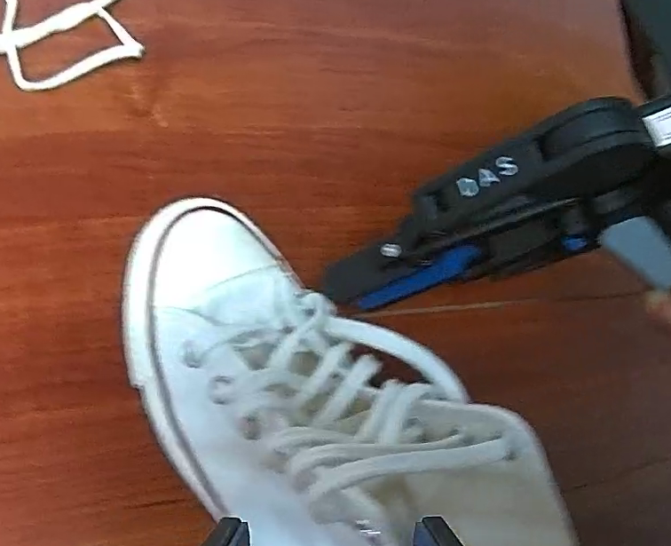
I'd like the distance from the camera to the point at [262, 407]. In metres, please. 0.244 metres
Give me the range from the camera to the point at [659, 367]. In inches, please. 15.7 inches
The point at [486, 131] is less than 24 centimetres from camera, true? no
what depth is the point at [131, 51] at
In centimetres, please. 39.2 centimetres
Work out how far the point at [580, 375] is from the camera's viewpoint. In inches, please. 14.7 inches
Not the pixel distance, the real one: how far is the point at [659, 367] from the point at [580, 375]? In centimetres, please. 7.1 centimetres
